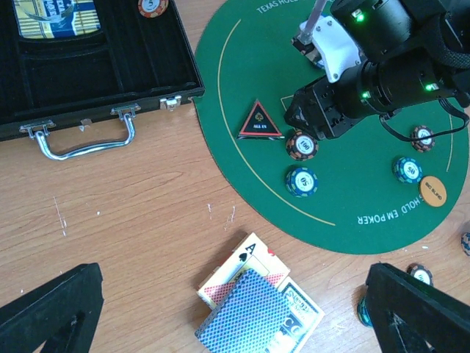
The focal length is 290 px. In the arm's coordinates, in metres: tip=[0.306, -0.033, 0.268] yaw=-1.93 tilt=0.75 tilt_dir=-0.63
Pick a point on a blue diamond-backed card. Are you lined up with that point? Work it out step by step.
Blue diamond-backed card: pixel (242, 325)
Going straight down, the gripper lands at: (180, 267)
Offset right in the image ≈ 0.064 m
Offset up in the image ≈ -0.057 m
Image right, in the arm's axes = (cos(yaw), sin(yaw)) = (cos(-1.93), sin(-1.93)) = (-0.352, -0.936)
Image up, in the arm's axes = (-sin(yaw), cos(yaw)) = (0.936, -0.352)
Move = offset right · image right + offset up · image up = 0.064 · (-0.352, -0.936) + (-0.057) · (0.936, -0.352) = (-0.076, -0.040) m
New position = tip + move = (0.306, -0.033) + (-0.076, -0.040) = (0.230, -0.073) m
Length of the move = √((-0.076)² + (-0.040)²) = 0.086 m
Lined up (within 0.02 m)? 0.086 ≥ 0.02, so no
